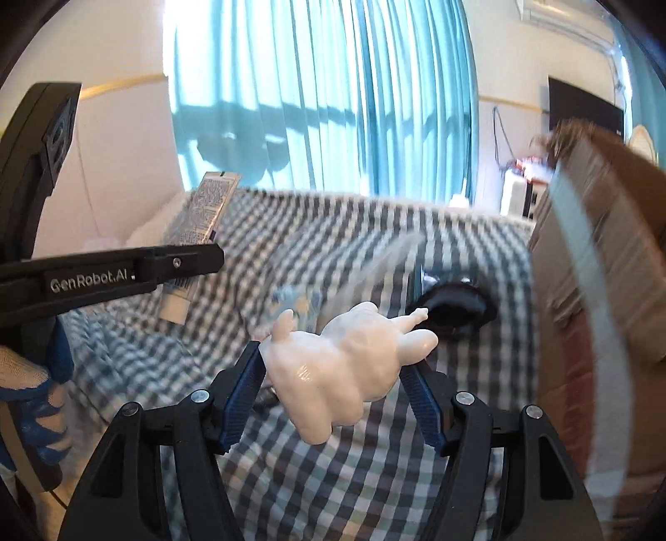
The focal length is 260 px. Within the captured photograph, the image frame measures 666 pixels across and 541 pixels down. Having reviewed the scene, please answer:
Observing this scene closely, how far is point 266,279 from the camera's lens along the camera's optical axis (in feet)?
1.04

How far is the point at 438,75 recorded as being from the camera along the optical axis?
4.393 feet

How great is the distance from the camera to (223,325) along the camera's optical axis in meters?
0.29

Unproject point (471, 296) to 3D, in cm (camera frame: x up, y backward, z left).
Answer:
(-1.2, -16.2, -9.8)

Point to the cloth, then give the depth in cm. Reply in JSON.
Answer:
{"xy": [375, 458], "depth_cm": 14.6}

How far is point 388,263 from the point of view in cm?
25.7

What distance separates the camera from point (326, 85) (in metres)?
1.32

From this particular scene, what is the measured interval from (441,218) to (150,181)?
766 mm

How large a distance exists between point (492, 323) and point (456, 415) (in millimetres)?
145

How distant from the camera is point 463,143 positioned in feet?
5.08

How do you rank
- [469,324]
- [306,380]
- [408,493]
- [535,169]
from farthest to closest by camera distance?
[535,169] > [469,324] > [408,493] > [306,380]

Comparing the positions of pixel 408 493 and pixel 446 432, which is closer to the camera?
pixel 446 432

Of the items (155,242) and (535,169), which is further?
(535,169)

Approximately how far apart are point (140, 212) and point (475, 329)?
0.81 meters

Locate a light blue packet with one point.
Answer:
(298,304)

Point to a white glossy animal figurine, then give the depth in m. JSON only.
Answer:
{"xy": [341, 358], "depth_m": 0.092}

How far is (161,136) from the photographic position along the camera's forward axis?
22.40 inches

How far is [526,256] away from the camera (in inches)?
8.67

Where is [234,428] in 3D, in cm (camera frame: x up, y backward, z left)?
(-4.8, -6.9, 3.1)

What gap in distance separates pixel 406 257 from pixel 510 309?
0.381ft
